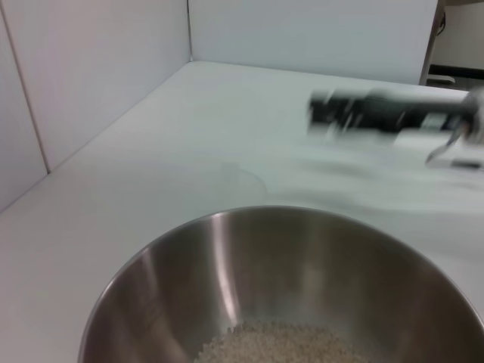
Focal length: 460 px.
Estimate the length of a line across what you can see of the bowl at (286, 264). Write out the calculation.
Actual span ~ 21.0 cm
Edge pixels: (108, 284), (453, 284)
Apparent span = 453 - 108 = 345 px
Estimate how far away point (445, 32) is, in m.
1.784
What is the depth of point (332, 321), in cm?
35.1
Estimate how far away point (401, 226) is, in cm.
45.7
